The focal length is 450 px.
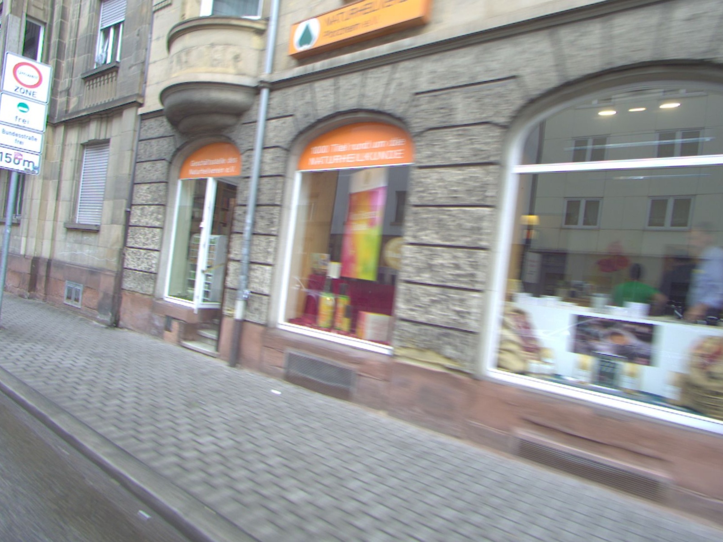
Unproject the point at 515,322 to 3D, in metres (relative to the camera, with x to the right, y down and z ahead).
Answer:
(1.49, 0.48, 4.30)

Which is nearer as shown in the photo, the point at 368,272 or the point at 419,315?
the point at 419,315

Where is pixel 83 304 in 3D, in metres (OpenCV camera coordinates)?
(-5.70, 0.67, 9.15)

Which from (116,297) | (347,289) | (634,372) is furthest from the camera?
(116,297)

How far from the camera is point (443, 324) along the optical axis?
4360mm

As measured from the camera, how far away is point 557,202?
8427mm

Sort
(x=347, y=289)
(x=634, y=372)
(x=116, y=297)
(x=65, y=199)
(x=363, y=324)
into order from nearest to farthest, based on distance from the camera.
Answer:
(x=634, y=372) < (x=363, y=324) < (x=347, y=289) < (x=116, y=297) < (x=65, y=199)

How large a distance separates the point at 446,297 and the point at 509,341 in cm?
71

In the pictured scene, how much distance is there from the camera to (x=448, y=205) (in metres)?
4.41

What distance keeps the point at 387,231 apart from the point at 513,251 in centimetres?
668

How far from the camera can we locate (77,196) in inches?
400

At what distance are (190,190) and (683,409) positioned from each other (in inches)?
302

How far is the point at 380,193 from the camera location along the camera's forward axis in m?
5.40

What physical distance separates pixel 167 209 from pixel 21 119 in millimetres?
2453

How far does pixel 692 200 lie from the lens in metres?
7.23

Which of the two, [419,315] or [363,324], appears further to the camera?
[363,324]

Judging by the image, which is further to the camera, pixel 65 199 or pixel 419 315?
pixel 65 199

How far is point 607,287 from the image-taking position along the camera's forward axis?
778cm

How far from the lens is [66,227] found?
988 cm

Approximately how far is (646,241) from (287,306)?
19.9ft

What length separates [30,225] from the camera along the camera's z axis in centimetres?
1087

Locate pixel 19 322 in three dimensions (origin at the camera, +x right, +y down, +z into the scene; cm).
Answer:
(-612, 89, 797)

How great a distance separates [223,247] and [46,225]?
19.3ft
